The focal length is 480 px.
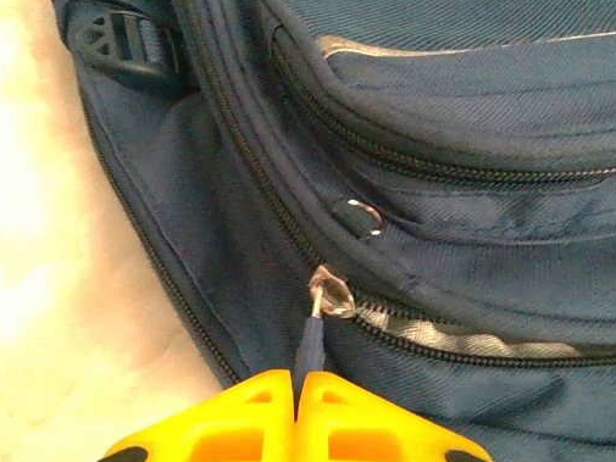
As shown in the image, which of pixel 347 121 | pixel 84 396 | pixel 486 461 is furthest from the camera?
pixel 84 396

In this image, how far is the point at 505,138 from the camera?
0.358ft

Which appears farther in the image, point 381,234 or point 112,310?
point 112,310

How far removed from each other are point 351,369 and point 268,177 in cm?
5.5

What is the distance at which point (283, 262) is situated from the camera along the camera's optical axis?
5.37 inches

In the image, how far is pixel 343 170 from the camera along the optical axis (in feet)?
0.40

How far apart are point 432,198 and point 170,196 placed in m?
0.09

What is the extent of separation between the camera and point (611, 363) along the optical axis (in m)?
0.12

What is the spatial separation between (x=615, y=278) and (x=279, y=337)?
0.290 feet

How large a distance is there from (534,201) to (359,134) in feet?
0.15

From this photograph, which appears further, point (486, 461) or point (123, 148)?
point (123, 148)

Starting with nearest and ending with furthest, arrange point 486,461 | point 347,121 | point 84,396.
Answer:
point 486,461 < point 347,121 < point 84,396

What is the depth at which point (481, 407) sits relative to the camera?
12.0 cm

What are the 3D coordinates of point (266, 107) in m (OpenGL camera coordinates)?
(-0.011, 0.034, -0.131)

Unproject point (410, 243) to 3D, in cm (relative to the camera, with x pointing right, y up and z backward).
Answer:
(2.5, -0.3, -11.7)

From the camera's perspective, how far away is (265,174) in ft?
0.42

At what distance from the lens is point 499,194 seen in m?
0.12

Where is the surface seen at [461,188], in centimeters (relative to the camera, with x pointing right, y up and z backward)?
(3.6, 1.0, -11.4)

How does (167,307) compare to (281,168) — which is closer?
(281,168)

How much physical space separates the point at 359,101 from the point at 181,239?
0.08 metres

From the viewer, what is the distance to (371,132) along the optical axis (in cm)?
11.1

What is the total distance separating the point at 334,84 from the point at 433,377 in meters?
0.07

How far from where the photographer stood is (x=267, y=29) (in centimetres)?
13.4
